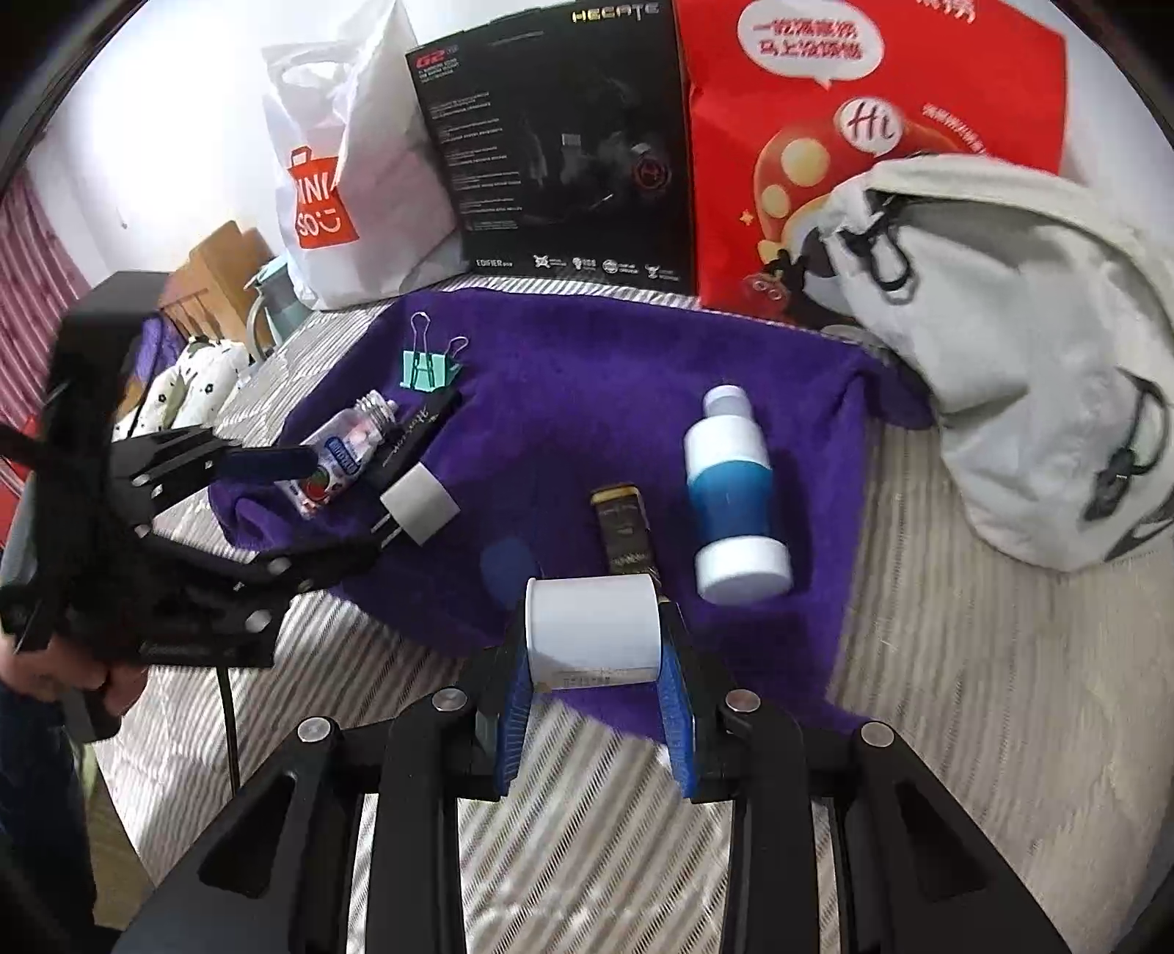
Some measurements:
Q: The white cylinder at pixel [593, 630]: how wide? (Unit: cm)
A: 3.1 cm or so.
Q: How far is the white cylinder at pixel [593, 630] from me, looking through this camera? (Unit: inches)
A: The white cylinder at pixel [593, 630] sits about 4.0 in away.
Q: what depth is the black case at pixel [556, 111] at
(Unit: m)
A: Around 0.220 m.
